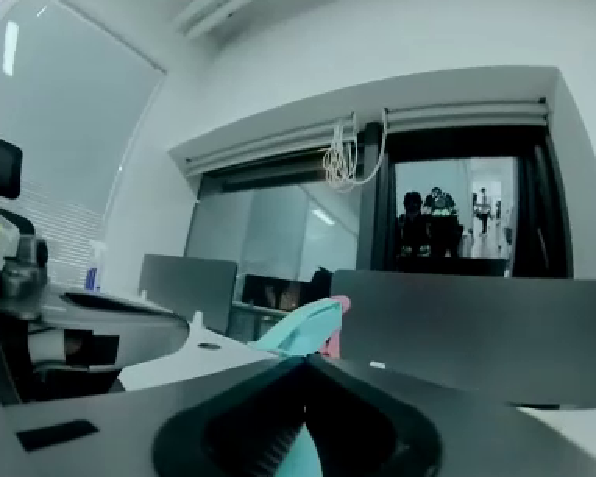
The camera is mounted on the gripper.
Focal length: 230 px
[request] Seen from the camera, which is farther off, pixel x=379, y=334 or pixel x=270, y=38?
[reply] pixel x=270, y=38
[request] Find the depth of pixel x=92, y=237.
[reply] 3.9ft
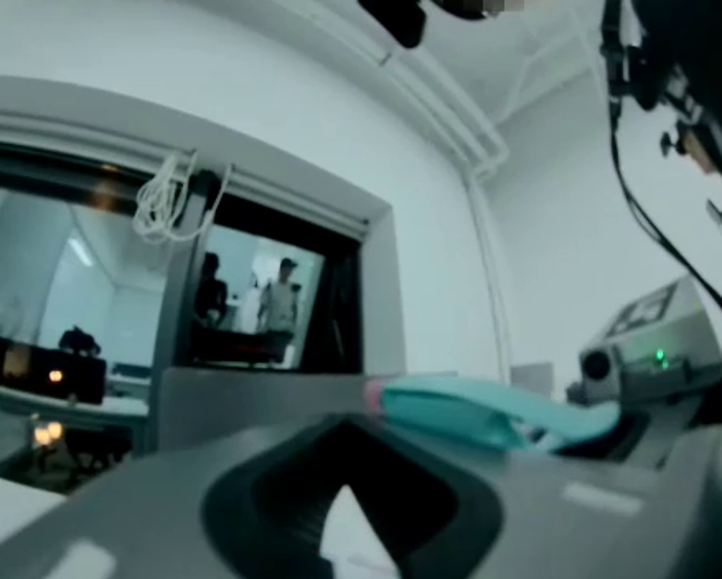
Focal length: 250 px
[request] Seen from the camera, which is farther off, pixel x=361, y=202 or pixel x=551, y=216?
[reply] pixel x=551, y=216
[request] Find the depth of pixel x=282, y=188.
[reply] 3.1ft
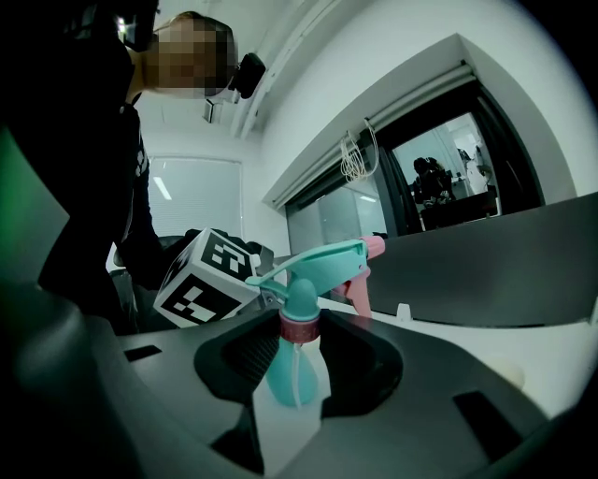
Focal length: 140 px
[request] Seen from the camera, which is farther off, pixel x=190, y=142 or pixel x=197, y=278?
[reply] pixel x=190, y=142
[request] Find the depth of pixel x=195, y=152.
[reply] 4.5ft
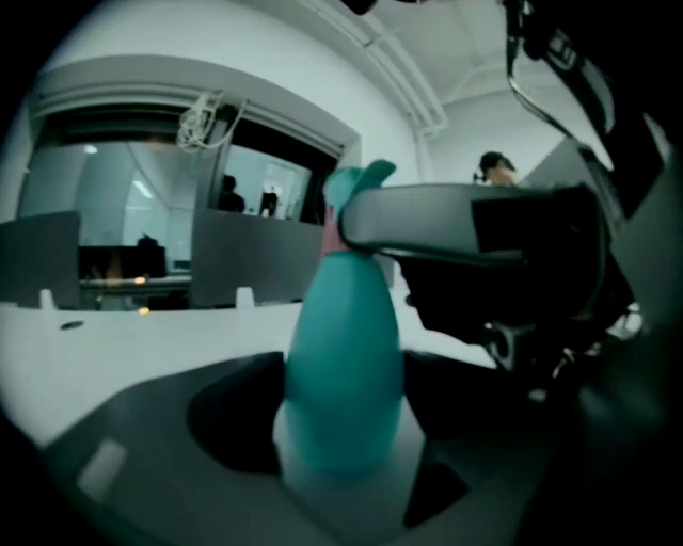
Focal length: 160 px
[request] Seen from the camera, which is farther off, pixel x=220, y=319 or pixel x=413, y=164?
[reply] pixel x=413, y=164
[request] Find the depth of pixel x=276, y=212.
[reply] 3.6ft
